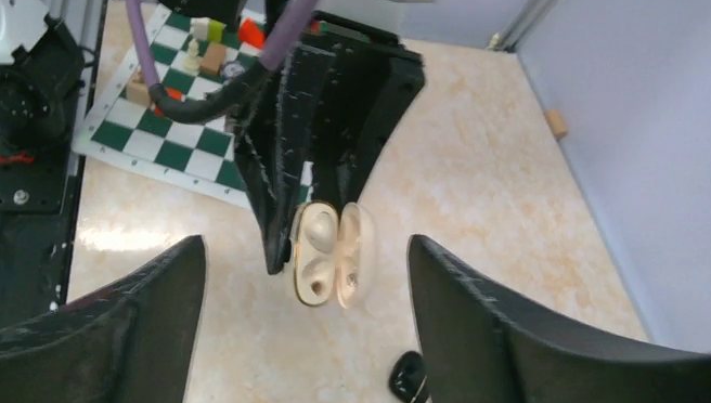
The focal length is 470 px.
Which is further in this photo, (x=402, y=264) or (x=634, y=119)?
(x=634, y=119)

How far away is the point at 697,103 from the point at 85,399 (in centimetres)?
75.8

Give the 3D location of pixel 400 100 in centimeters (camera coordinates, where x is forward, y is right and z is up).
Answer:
(23.9, 2.2, 5.2)

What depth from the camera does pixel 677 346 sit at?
0.65 meters

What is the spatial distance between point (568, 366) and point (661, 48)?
770mm

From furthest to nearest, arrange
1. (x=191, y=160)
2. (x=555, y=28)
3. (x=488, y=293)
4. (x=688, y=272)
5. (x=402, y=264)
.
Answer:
1. (x=555, y=28)
2. (x=688, y=272)
3. (x=402, y=264)
4. (x=191, y=160)
5. (x=488, y=293)

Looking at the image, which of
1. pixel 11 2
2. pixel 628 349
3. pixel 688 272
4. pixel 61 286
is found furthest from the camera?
pixel 688 272

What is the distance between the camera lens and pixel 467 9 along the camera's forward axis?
85.7 cm

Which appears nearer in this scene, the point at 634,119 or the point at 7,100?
the point at 7,100

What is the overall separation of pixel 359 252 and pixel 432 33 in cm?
76.6

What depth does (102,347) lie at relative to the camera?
0.07m

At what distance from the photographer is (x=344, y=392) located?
0.48 meters

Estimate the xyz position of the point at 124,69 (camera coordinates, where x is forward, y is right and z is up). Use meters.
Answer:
(0.572, -0.297, 0.169)

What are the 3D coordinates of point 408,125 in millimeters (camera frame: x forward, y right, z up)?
(702, 77, 114)

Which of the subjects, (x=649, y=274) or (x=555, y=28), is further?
(x=555, y=28)

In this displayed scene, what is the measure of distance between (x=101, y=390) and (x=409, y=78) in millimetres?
194

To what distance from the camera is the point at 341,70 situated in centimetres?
23.6

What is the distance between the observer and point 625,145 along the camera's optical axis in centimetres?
72.5

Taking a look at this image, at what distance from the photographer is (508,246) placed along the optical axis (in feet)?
2.15

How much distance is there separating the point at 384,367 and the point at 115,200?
1.120 feet

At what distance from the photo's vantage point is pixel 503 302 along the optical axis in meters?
0.09

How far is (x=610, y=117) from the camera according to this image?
74.7cm

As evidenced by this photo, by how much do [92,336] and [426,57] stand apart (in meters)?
0.79
